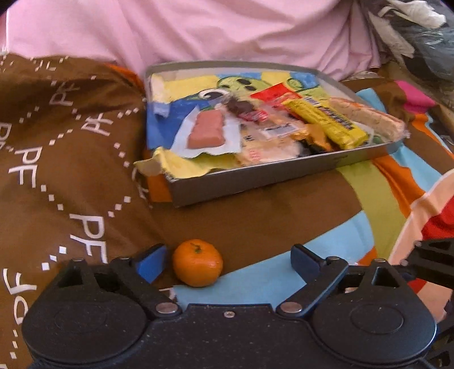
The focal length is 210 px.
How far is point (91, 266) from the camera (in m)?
0.08
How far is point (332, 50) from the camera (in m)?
0.37
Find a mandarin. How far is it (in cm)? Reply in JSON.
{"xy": [197, 262], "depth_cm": 13.8}
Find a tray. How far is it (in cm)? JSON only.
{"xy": [255, 173], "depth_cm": 16.6}
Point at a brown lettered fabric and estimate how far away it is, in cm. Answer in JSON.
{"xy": [56, 142], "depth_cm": 11.2}
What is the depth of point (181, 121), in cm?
22.8
